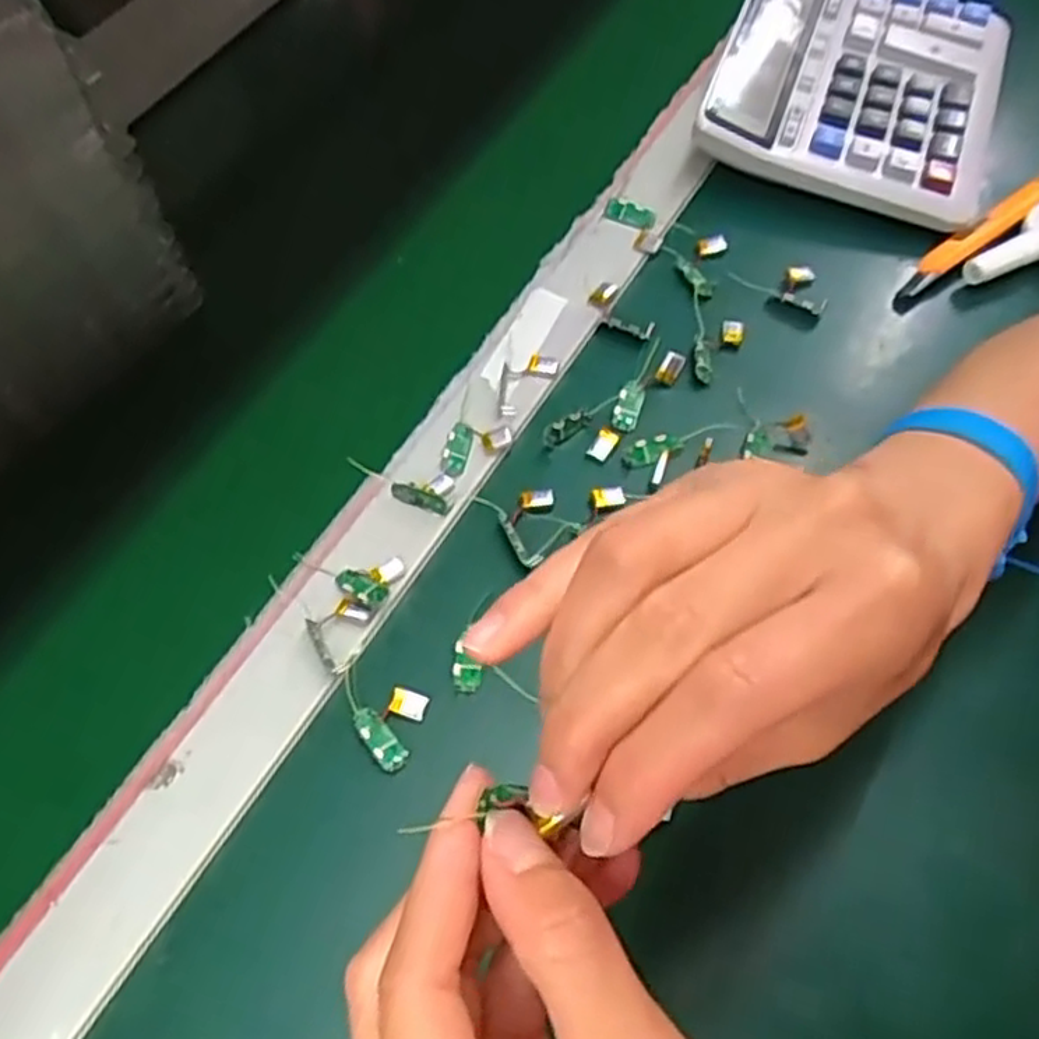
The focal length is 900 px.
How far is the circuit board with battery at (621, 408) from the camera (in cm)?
44.2
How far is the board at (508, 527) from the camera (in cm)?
40.6
